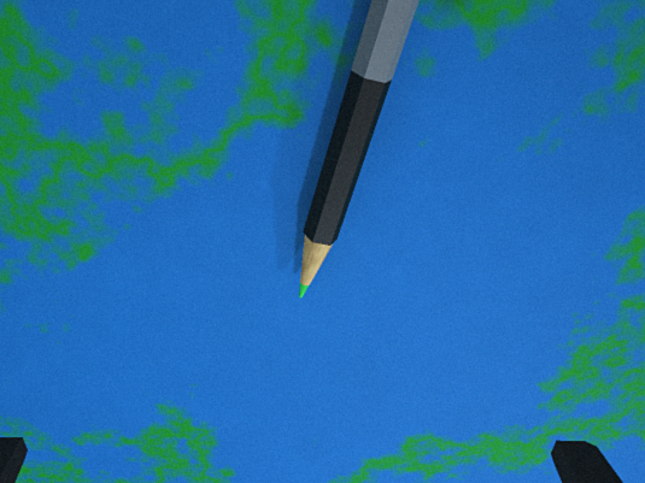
Operator: How much distance separates the camera from the pencil at (365, 90)?
Robot: approximately 0.118 m
Operator: Depth estimate for the spot at pixel (508, 308), please.
Robot: approximately 0.168 m
Operator: what depth is the spot at pixel (173, 419) at
Robot: approximately 0.183 m
Operator: Distance of the spot at pixel (62, 431) from the lens?
Robot: approximately 0.182 m
Operator: Camera-to-spot at pixel (152, 367) range?
Robot: approximately 0.169 m
Operator: Tell me which of the spot at pixel (288, 310) and the spot at pixel (575, 0) sits nearer to the lens.
Robot: the spot at pixel (575, 0)
Operator: please estimate depth for the spot at pixel (544, 154)
Robot: approximately 0.141 m
